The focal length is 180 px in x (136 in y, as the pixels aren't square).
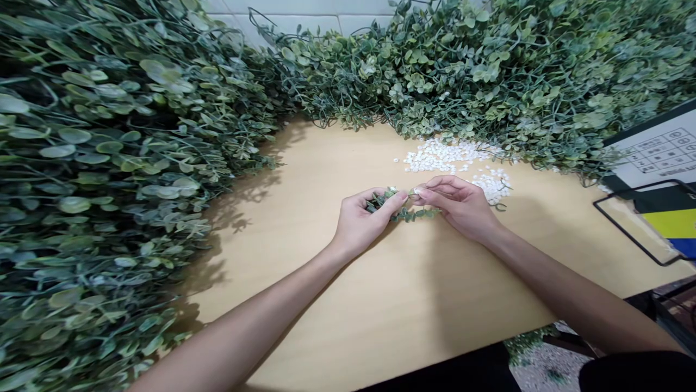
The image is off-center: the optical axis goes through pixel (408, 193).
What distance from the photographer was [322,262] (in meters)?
0.198

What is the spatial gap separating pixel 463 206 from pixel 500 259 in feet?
0.392

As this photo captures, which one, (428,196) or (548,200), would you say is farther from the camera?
(548,200)

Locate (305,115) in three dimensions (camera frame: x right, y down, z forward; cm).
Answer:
(-21.4, -21.6, 36.5)

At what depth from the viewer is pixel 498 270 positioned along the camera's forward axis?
0.802 feet

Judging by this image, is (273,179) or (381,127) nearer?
(273,179)

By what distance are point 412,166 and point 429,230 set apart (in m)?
0.150

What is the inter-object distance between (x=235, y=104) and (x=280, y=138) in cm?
8.2

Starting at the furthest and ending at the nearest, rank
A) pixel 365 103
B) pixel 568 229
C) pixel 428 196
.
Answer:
pixel 365 103, pixel 568 229, pixel 428 196

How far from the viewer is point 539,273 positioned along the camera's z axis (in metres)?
0.213

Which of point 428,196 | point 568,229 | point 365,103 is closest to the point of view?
point 428,196

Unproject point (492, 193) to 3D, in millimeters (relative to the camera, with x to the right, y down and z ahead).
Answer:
(145, -1, 304)

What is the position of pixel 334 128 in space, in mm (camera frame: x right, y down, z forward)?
(-149, -176, 357)

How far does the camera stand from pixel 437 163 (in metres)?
0.327

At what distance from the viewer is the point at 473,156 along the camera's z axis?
34.1 cm

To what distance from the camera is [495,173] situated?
1.067ft

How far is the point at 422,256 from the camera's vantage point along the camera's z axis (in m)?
0.247

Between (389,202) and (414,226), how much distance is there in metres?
0.082

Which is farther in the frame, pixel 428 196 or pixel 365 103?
pixel 365 103

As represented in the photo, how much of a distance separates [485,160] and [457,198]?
5.65 inches

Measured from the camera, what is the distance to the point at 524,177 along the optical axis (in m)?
0.334

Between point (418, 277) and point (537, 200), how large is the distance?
0.261m

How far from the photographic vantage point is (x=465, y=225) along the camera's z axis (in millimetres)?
228
